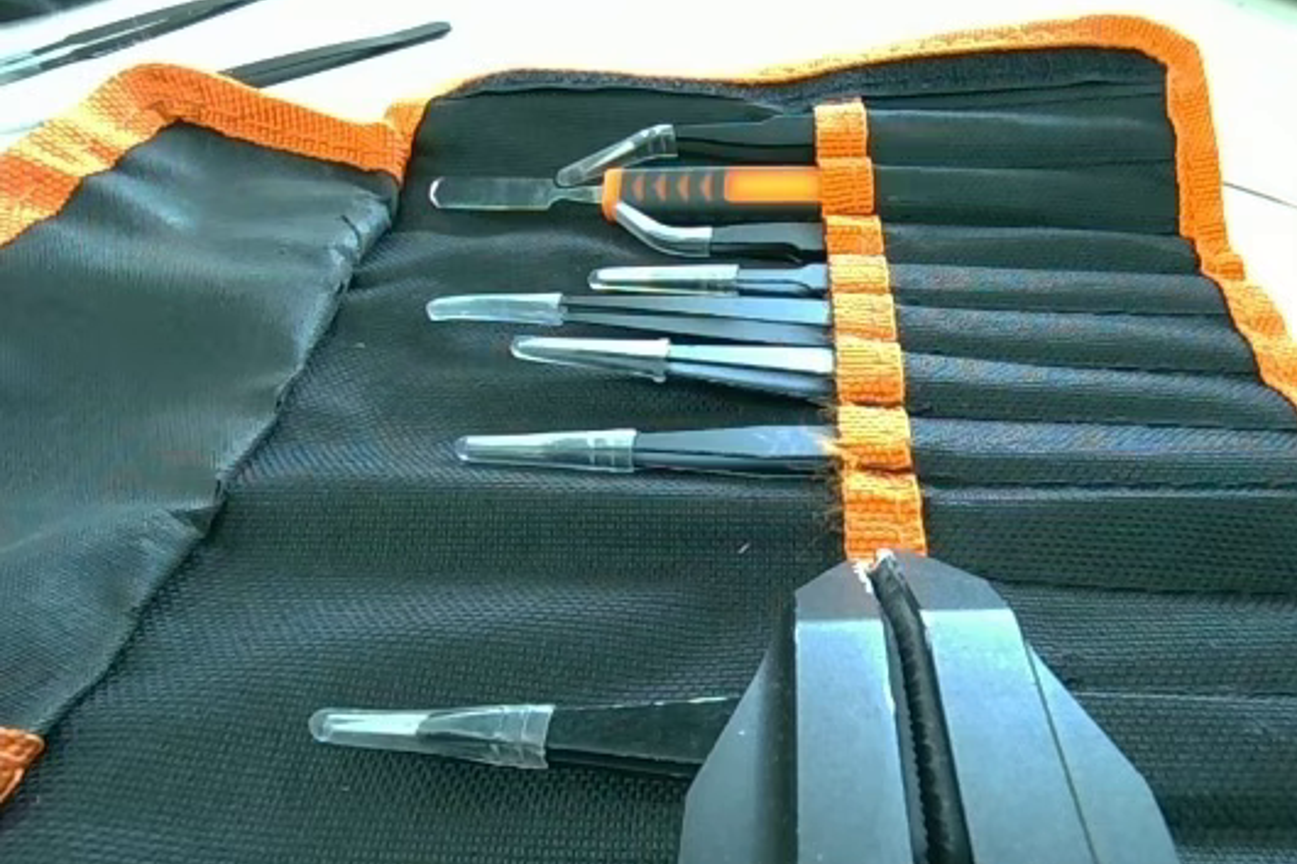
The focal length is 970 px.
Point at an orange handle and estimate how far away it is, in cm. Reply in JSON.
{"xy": [681, 192], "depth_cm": 18.9}
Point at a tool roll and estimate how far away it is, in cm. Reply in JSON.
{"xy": [1080, 417], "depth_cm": 14.5}
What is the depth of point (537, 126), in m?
0.202
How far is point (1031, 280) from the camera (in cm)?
17.4
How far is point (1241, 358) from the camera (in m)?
0.157
